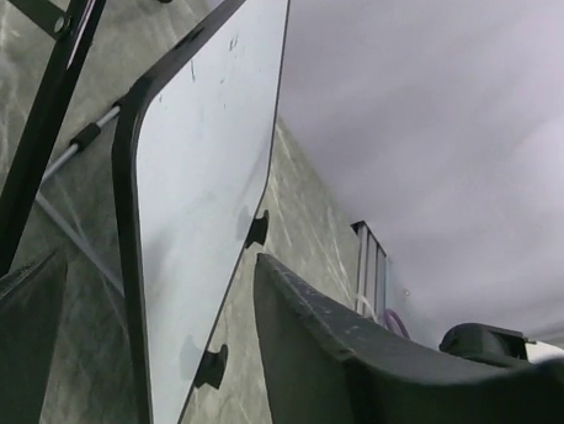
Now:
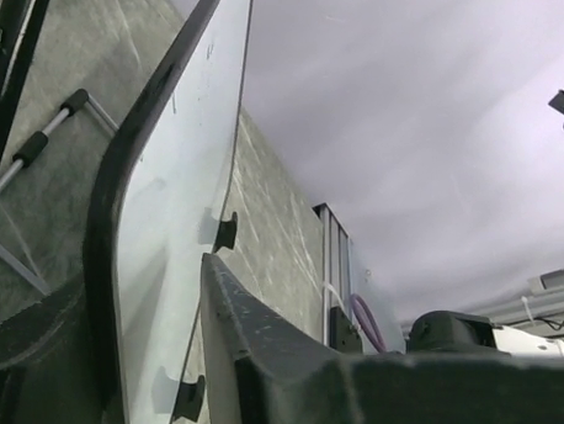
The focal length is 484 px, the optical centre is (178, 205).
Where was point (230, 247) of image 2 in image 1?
[261, 243]
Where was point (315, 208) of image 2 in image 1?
[354, 225]
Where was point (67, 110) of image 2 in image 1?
[118, 107]
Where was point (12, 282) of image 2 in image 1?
[63, 244]
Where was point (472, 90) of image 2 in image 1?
[513, 111]
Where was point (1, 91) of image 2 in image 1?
[68, 63]
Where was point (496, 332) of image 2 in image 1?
[529, 346]
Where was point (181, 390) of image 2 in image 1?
[205, 358]
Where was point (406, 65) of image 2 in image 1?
[446, 86]
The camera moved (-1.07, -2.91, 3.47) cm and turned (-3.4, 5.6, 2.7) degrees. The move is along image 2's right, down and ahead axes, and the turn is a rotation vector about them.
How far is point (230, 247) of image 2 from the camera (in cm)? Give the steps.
Match in image 1: (261, 243)
Lens distortion: small
With the camera's turn undone = (261, 243) rotated by (3.4, -5.6, -2.7) degrees = (214, 211)
Parallax in y = 211 - 247 = -36 px
Pixels from centre = 211 - 205 = 6 px
Depth = (focal length · move down - pixels from centre · move ahead) / parallax = (484 · (-2.91) - 6 · 3.47) / (-36) = (-1408.44 - 20.82) / (-36) = -1429.26 / (-36) = 39.7 cm
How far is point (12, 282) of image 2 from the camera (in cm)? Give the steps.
Match in image 1: (63, 244)
Lens distortion: small
With the camera's turn undone = (63, 244) rotated by (3.4, -5.6, -2.7) degrees = (14, 223)
Parallax in y = 223 - 282 = -59 px
Pixels from centre = 223 - 205 = 18 px
Depth = (focal length · move down - pixels from centre · move ahead) / parallax = (484 · (-2.91) - 18 · 3.47) / (-59) = (-1408.44 - 62.46) / (-59) = -1470.9 / (-59) = 24.9 cm
